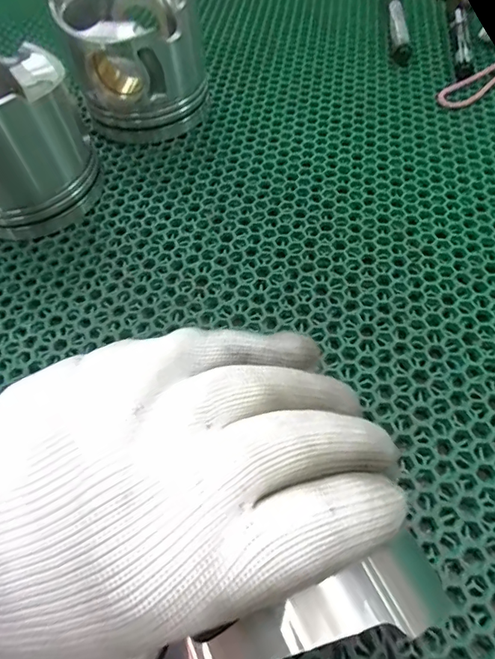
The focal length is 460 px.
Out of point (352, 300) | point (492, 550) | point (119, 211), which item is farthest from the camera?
point (119, 211)

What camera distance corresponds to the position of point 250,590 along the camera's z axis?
0.330 feet

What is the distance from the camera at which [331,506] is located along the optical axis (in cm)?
11.1

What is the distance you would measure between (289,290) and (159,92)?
0.204 meters

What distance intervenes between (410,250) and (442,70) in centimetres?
23.1

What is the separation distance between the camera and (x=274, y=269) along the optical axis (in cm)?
32.5

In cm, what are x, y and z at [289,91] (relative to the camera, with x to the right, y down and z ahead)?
(3.9, -22.5, 43.9)

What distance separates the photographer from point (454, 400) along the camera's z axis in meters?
0.264

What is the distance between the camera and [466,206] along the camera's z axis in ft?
1.135

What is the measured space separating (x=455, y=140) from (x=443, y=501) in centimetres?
29.8

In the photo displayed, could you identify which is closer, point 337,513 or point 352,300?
point 337,513

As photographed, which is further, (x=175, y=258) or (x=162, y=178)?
(x=162, y=178)

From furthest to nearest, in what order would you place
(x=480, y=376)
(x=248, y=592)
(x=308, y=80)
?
(x=308, y=80), (x=480, y=376), (x=248, y=592)

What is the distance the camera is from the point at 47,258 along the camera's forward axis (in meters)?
0.342

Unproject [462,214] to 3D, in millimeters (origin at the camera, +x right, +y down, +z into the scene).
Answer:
(159, -85, 343)

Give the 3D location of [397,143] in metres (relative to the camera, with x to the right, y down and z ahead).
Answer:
(0.126, -0.157, 0.390)

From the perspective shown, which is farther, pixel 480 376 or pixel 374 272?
pixel 374 272

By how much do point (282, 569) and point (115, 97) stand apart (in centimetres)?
39.0

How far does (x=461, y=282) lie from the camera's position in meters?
0.309

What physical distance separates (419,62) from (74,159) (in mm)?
340

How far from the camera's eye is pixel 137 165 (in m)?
0.394

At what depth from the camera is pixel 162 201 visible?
0.367m

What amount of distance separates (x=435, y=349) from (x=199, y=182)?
224 millimetres
